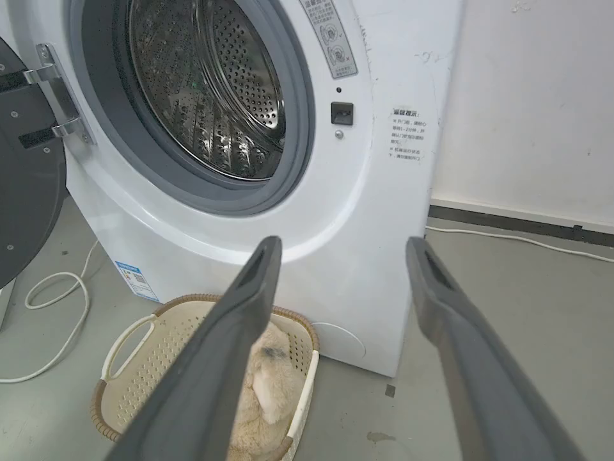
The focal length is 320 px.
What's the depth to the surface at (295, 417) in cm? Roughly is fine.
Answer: around 39 centimeters
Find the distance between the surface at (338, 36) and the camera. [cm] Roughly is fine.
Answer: around 27 centimeters
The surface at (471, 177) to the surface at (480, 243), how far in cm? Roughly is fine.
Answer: around 18 centimeters
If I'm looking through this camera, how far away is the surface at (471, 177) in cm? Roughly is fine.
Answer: around 80 centimeters
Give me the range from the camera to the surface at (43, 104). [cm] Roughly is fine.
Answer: around 44 centimeters
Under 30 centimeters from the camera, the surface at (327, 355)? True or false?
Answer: false
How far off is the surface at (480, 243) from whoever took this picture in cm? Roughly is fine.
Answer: around 82 centimeters
